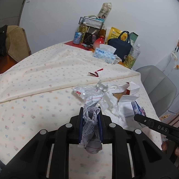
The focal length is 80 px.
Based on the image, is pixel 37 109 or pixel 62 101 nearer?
pixel 37 109

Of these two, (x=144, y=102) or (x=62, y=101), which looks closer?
(x=62, y=101)

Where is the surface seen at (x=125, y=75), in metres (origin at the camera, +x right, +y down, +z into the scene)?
(0.208, -0.080, 0.453)

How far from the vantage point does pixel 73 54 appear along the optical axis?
43.9cm

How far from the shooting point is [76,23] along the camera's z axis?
80.3 centimetres

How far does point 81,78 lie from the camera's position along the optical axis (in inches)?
11.16

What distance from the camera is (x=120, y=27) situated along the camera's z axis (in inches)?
30.17

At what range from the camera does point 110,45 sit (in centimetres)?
65.5

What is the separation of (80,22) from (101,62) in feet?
2.060

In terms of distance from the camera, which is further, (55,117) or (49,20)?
(49,20)

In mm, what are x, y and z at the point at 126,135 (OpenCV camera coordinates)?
(33, 42, 63)

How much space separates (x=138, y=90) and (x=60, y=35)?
112.9 centimetres

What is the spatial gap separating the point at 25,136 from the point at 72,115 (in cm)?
12.1

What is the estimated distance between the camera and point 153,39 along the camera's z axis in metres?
0.737

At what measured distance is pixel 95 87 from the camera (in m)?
0.291

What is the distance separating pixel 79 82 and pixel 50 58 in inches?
7.82

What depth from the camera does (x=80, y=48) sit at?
0.571 m

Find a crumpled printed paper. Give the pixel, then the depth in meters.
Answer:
(91,123), 0.095 meters
